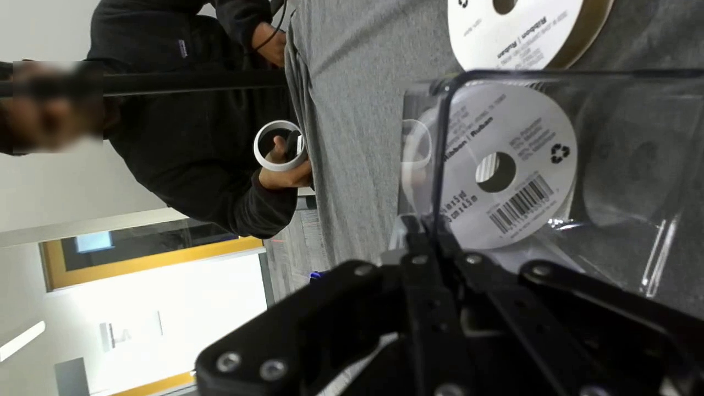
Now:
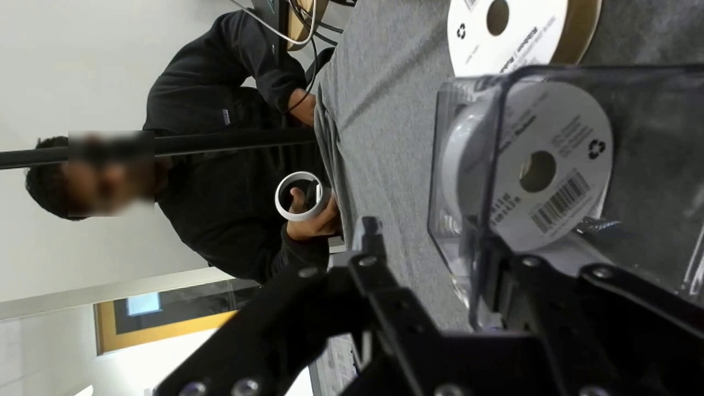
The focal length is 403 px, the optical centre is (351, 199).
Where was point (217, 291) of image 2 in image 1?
[171, 228]
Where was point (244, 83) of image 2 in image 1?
[201, 11]
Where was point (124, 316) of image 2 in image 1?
[73, 253]
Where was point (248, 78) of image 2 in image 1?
[206, 6]
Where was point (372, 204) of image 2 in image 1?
[345, 155]
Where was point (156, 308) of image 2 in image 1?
[107, 245]
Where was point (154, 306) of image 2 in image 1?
[106, 243]
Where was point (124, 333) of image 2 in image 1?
[74, 270]
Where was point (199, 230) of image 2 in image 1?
[157, 170]
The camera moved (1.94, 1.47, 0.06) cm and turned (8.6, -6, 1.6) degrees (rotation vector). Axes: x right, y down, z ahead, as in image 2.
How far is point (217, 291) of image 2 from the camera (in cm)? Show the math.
Match in image 1: (171, 228)
Lens distortion: small
Without the rotation = (171, 228) rotated by (-8.6, 6, -1.6) degrees = (218, 292)
Disparity in x = 218 - 217 = 1 px, too small to triangulate
Depth ≈ 416.3 cm
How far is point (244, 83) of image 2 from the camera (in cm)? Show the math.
Match in image 1: (201, 11)
Lens distortion: small
Without the rotation = (201, 11) rotated by (-8.6, 6, -1.6) degrees = (250, 88)
Disparity in x = 250 - 244 = 6 px, too small to triangulate
Depth ≈ 112.6 cm
